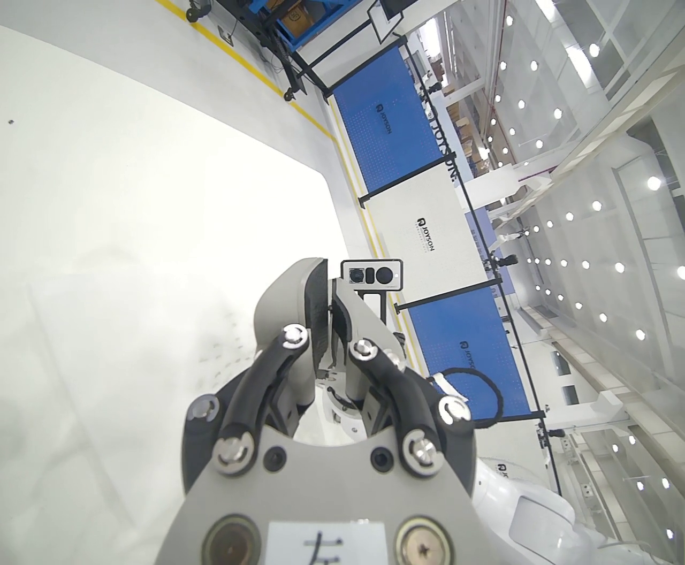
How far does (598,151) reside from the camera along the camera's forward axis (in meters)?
4.351

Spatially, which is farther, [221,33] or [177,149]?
[221,33]

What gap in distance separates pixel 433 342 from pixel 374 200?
5.810 ft

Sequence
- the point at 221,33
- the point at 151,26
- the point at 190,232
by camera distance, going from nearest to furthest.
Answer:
the point at 190,232 < the point at 151,26 < the point at 221,33

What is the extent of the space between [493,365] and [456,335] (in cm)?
46.0

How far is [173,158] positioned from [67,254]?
16.4 centimetres

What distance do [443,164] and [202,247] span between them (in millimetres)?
2902

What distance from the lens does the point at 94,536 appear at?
15.4 cm

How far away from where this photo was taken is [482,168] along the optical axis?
21.192ft

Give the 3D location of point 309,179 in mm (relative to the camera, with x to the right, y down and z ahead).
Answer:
(-55, -235, 581)

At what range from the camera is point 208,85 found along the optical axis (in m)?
1.390

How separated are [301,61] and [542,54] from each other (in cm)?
506.1

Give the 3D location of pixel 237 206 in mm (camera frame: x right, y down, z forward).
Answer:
(-137, -109, 364)

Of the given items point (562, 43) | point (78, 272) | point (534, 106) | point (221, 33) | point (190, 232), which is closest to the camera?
point (78, 272)

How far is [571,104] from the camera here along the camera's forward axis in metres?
4.256

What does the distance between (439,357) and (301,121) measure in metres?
2.819

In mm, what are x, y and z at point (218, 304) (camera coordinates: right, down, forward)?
(-133, 26, 293)

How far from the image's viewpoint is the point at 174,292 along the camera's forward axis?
0.254 meters

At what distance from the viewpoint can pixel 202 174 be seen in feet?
1.062

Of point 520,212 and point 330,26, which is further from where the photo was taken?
point 520,212

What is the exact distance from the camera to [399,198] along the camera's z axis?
2873 millimetres

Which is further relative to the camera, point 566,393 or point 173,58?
point 566,393

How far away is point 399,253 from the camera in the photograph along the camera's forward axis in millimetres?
2943
